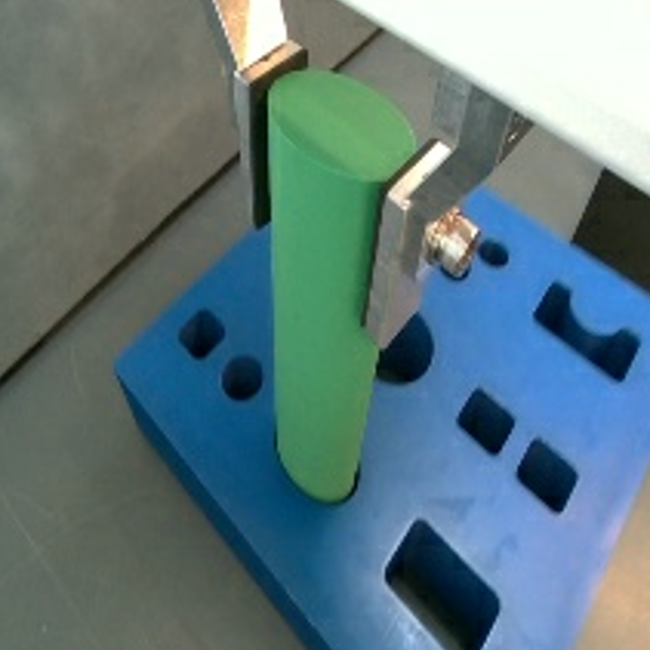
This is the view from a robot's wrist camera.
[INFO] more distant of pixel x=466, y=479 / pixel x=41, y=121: Pixel x=41, y=121.
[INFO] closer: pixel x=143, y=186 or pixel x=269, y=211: Pixel x=269, y=211.
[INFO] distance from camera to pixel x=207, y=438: 23.4 cm.
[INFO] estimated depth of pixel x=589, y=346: 28.1 cm.
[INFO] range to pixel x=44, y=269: 32.0 cm.
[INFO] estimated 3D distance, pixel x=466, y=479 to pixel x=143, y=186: 28.0 cm.
